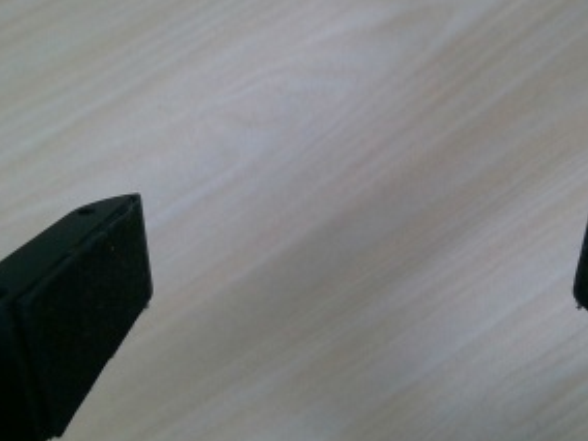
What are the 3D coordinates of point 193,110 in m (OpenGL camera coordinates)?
(-0.047, 0.052, -0.216)

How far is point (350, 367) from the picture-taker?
0.192 metres

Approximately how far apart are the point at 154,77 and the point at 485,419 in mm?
215

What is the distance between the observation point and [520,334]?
0.186 m

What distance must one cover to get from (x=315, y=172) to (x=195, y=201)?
0.186ft

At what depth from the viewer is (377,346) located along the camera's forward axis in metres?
0.192

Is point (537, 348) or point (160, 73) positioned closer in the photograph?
point (537, 348)

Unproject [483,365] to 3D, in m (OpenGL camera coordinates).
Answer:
(0.081, -0.062, -0.186)

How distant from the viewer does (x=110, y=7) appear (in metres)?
0.228

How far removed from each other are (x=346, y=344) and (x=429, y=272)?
48mm

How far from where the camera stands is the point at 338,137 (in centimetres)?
20.7

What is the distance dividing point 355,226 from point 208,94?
94mm

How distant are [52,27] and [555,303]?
27.1 centimetres

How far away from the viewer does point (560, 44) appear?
20.1 cm

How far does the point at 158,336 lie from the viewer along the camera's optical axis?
20.4cm

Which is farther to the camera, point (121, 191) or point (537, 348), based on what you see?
point (121, 191)

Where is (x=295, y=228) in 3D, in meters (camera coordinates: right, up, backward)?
(0.001, -0.004, -0.203)

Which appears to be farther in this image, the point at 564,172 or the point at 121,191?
the point at 121,191

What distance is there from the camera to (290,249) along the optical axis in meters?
0.202

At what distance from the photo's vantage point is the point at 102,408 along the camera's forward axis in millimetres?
202

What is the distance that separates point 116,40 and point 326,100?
0.108 meters
